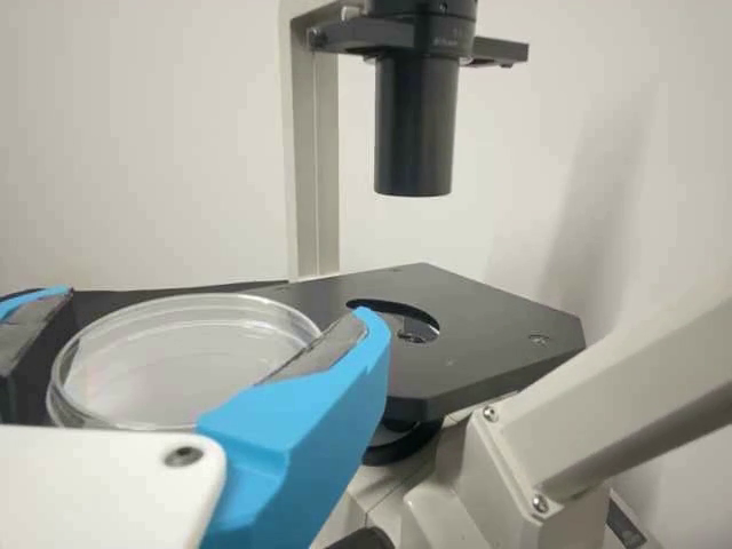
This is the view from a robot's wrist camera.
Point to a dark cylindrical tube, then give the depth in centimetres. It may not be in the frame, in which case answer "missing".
(415, 114), 27.2 cm

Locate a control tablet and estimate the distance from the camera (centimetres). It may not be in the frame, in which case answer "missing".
missing

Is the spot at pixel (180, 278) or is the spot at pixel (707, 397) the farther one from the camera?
spot at pixel (180, 278)

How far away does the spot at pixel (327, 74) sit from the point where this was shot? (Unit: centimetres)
40.6

